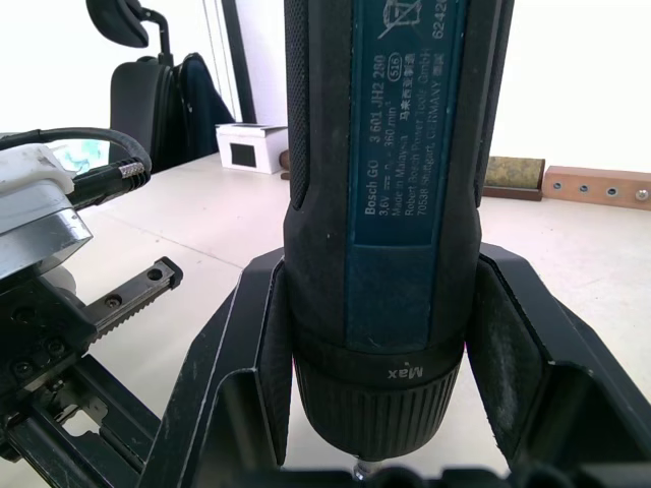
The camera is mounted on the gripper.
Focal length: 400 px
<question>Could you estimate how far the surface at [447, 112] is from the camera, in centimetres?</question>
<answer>about 6.0 cm</answer>
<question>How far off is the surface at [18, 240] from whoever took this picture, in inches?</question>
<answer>about 3.6 in</answer>
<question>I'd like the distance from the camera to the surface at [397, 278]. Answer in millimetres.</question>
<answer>about 68 mm</answer>
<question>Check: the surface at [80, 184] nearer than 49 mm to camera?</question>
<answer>no</answer>
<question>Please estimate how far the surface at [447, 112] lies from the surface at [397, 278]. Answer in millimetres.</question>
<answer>about 27 mm</answer>
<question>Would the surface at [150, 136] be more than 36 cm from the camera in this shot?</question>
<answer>yes</answer>
